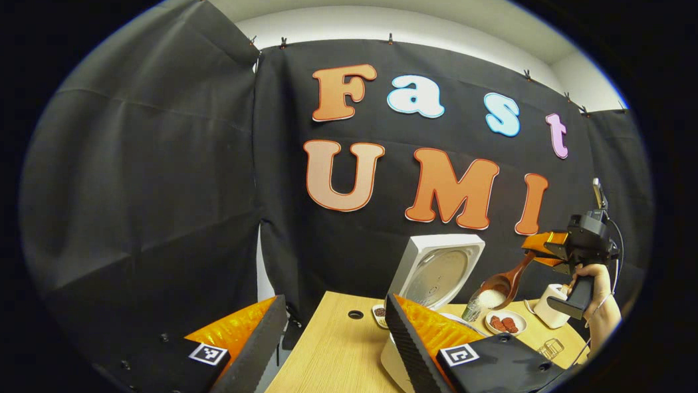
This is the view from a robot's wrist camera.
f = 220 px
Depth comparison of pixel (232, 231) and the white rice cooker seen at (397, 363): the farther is pixel (232, 231).
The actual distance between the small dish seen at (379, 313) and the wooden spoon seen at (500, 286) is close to 19.3 inches.
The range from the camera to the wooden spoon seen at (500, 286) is 11.0 inches.
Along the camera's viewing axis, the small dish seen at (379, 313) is 25.1 inches out.
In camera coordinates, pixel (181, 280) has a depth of 16.0 inches.
